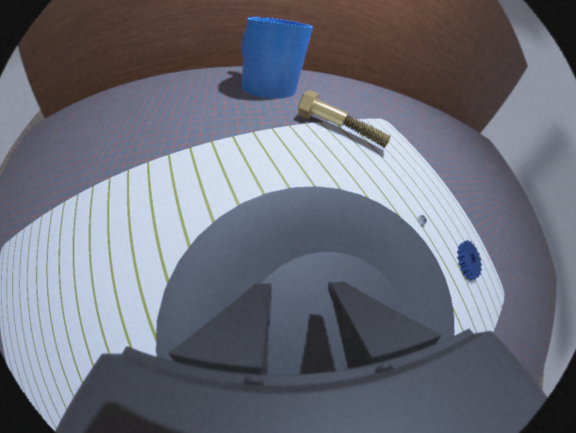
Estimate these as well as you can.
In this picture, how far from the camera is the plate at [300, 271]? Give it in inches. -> approximately 4.9 in
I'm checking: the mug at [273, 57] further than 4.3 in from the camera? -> yep
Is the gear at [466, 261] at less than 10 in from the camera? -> yep
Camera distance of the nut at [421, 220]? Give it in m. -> approximately 0.170 m
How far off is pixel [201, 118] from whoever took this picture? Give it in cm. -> approximately 19.5 cm
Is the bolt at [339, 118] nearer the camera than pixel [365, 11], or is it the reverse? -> the bolt at [339, 118]
